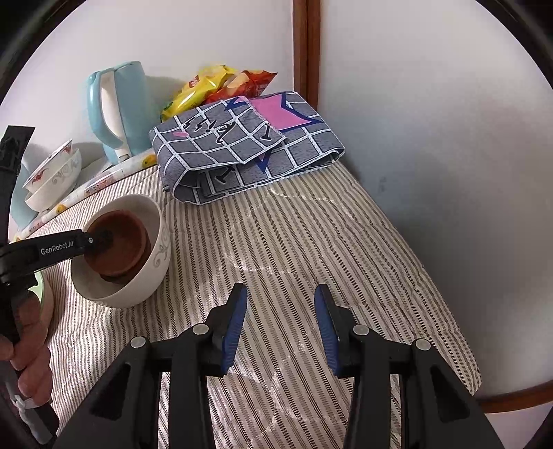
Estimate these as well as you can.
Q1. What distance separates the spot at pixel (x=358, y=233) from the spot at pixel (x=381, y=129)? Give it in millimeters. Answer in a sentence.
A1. The direct distance between the spot at pixel (x=358, y=233) and the spot at pixel (x=381, y=129) works out to 243 mm.

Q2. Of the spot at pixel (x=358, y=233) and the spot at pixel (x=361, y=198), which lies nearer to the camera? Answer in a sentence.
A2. The spot at pixel (x=358, y=233) and the spot at pixel (x=361, y=198) differ in depth, and the closer of them is the spot at pixel (x=358, y=233).

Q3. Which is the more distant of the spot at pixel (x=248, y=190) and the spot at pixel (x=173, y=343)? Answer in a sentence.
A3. Of the spot at pixel (x=248, y=190) and the spot at pixel (x=173, y=343), the camera is farther from the spot at pixel (x=248, y=190).

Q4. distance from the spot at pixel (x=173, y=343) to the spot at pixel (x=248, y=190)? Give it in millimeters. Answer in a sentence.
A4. In the real scene, the spot at pixel (x=173, y=343) and the spot at pixel (x=248, y=190) are separated by 231 mm, point to point.

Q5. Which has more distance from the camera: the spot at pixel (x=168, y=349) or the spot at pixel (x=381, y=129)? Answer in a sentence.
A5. Comparing how far the spot at pixel (x=381, y=129) and the spot at pixel (x=168, y=349) are from the camera, the farther is the spot at pixel (x=381, y=129).

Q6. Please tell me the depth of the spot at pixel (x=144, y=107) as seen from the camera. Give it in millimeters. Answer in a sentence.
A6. The distance from the camera to the spot at pixel (x=144, y=107) is 288 mm.

